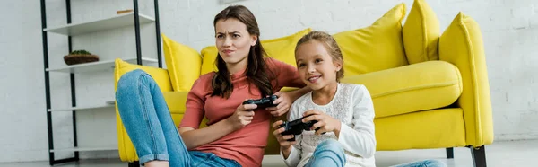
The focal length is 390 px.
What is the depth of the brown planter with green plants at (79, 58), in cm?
285.2
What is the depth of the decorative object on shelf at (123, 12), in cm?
283.6
